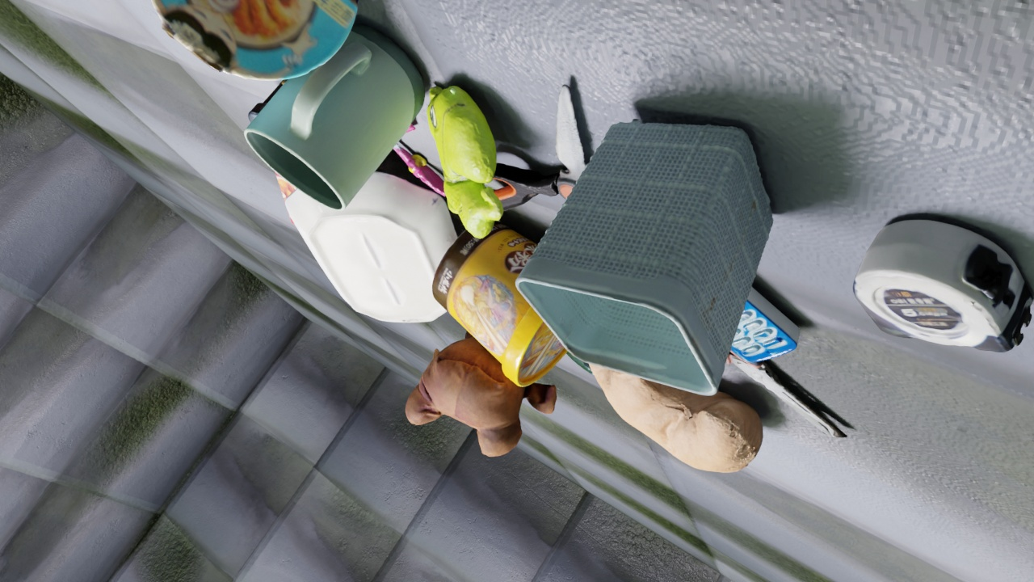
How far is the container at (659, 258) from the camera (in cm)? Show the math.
Edges: (696, 124), (614, 370)
Actual size ~ 13.4 cm
Size in pixels = sqrt((696 - 614)**2 + (370 - 124)**2) = 259 px
Focal length ~ 740 px
Distance from the camera = focal length * actual size / size in pixels = 740 * 13.4 / 259 = 38.3 cm
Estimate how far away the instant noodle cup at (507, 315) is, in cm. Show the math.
Edges: (456, 239), (563, 356)
Actual size ~ 14.1 cm
Size in pixels = sqrt((563 - 456)**2 + (356 - 239)**2) = 159 px
Distance from the camera = focal length * actual size / size in pixels = 740 * 14.1 / 159 = 65.6 cm
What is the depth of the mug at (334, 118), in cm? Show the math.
Edges: (397, 45), (287, 180)
Actual size ~ 11.7 cm
Size in pixels = sqrt((397 - 287)**2 + (180 - 45)**2) = 174 px
Distance from the camera = focal length * actual size / size in pixels = 740 * 11.7 / 174 = 49.8 cm
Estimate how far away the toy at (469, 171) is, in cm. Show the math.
Edges: (447, 86), (483, 238)
Actual size ~ 10.7 cm
Size in pixels = sqrt((483 - 447)**2 + (238 - 86)**2) = 156 px
Distance from the camera = focal length * actual size / size in pixels = 740 * 10.7 / 156 = 50.8 cm
